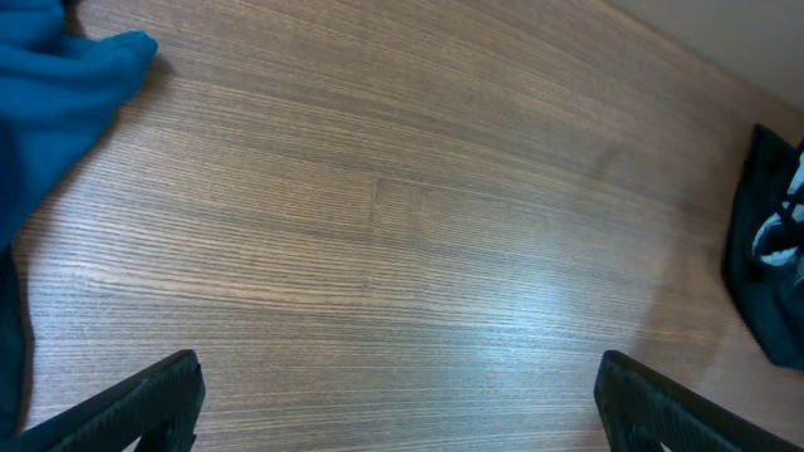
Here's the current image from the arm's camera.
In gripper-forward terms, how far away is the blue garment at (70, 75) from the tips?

140 mm

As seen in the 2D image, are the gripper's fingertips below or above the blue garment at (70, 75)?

Below

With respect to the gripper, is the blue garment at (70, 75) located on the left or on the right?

Left

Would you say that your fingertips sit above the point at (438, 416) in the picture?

Yes

